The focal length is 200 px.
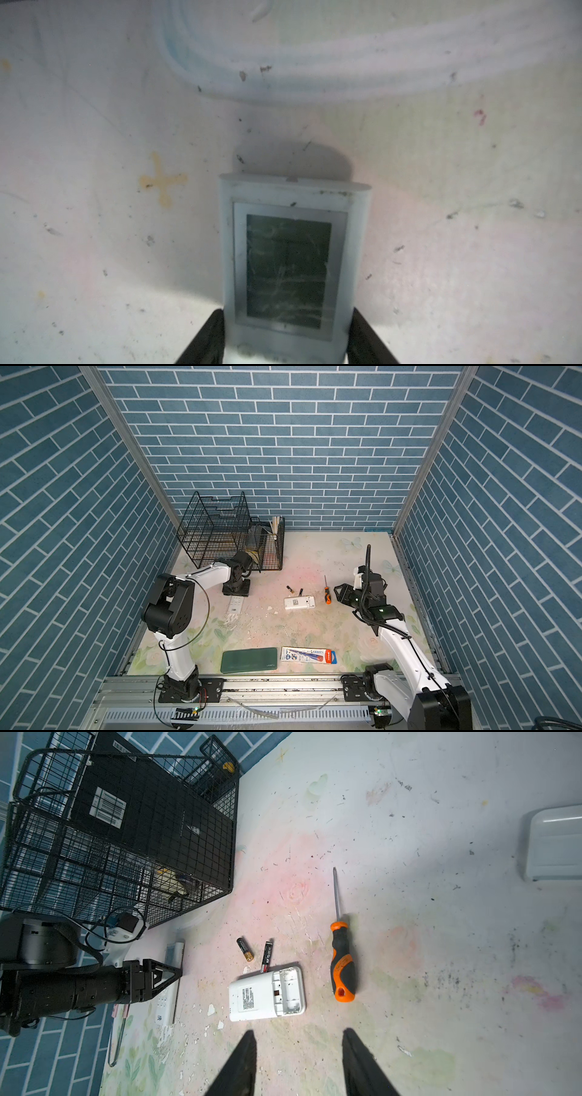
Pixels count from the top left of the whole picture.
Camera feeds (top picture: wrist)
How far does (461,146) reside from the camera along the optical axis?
73 millimetres

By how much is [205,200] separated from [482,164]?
0.359 ft

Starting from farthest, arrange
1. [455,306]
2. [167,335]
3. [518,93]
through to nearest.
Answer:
[167,335], [455,306], [518,93]

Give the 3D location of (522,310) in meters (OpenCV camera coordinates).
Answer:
(0.100, 0.043, 0.084)

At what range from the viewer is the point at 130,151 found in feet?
0.300

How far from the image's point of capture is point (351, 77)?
72 mm

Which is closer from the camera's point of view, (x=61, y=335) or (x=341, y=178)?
(x=341, y=178)

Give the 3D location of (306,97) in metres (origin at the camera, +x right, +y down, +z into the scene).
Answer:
(0.009, -0.036, 0.076)

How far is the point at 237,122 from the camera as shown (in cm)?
8.2

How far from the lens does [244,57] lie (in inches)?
2.98

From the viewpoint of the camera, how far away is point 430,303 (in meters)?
0.089

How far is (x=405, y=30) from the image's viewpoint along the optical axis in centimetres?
6.7

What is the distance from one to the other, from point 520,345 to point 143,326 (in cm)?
18.8

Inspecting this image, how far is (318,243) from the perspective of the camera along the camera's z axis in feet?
0.234

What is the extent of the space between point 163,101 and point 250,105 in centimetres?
3.7

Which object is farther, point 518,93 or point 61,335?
point 61,335

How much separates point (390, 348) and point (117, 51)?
0.171 metres
